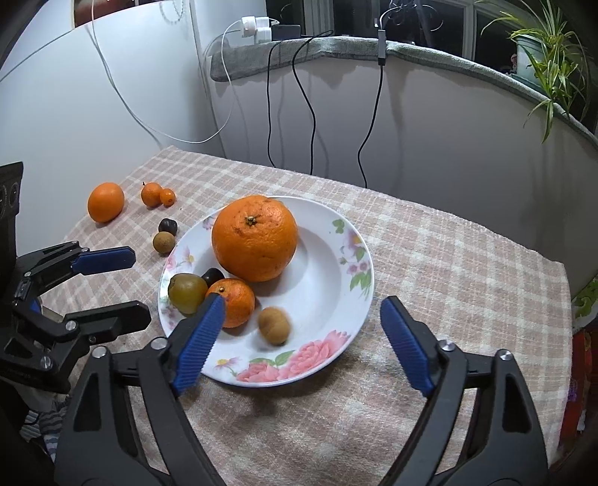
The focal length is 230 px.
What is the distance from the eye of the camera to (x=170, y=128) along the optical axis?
1.493 ft

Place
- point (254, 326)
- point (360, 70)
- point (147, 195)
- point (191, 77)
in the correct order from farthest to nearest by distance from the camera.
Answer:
point (191, 77), point (360, 70), point (147, 195), point (254, 326)

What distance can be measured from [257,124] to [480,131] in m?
0.486

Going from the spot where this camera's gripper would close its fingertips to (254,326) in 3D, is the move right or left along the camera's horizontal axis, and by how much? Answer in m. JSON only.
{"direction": "left", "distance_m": 0.038}

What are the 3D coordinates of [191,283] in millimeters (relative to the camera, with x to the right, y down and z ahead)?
(-82, 35, 155)

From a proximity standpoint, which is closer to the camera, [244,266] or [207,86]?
[244,266]

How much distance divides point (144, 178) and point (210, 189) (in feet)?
0.638

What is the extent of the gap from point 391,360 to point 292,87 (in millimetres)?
481

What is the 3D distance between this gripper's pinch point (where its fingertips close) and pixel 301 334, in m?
0.044

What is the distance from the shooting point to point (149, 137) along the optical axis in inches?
16.27

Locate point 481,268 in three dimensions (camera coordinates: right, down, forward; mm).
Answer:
(192, 34, 188)

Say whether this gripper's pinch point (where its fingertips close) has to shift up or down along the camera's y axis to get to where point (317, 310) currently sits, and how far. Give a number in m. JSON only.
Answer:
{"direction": "down", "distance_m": 0.021}

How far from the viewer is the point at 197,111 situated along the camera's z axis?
503 millimetres

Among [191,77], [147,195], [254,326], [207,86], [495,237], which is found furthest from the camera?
[207,86]

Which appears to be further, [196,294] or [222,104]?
[222,104]

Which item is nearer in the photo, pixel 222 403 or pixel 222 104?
pixel 222 403

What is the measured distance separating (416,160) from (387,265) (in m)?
0.283

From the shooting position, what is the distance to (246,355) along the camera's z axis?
0.141 metres

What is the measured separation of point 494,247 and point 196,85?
697 millimetres

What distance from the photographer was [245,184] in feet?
1.018

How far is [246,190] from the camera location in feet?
0.988

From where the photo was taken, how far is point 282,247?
0.561 feet

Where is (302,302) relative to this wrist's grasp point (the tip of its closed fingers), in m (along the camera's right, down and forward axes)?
(0.000, 0.017, 0.053)

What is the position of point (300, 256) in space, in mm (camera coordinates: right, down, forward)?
(-1, 18, 211)

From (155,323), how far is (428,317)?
246 millimetres

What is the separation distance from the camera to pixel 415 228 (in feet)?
0.766

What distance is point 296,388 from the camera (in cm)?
13.8
